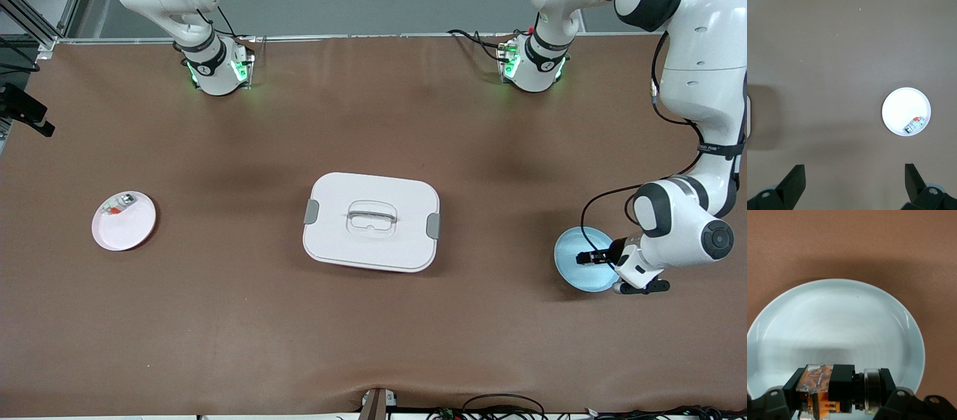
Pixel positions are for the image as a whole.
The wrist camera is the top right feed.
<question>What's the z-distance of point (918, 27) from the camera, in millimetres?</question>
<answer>About 614 mm.</answer>
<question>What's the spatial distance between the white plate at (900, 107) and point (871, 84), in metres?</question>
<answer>About 0.140 m.</answer>
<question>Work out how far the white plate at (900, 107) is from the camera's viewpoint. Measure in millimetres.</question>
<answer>About 634 mm.</answer>
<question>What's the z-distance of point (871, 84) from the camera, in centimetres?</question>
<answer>About 64.3 cm.</answer>
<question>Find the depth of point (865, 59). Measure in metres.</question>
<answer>About 0.639 m.</answer>
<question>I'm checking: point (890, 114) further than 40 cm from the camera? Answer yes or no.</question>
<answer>Yes.</answer>
